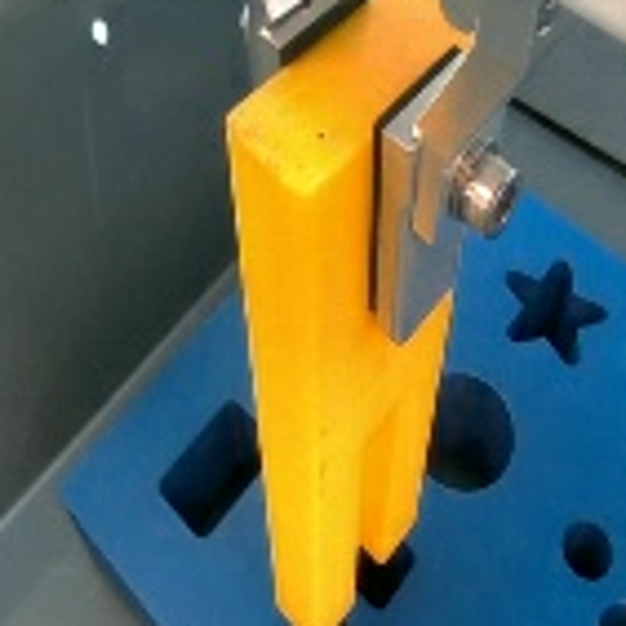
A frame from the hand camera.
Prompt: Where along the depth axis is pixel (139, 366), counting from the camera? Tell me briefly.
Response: I'd estimate 36.2 centimetres.

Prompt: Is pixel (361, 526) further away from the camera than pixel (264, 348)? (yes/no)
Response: Yes

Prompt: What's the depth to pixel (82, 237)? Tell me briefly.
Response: 32.3 centimetres or so.

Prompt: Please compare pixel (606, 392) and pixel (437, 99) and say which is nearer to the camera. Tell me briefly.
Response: That would be pixel (437, 99).

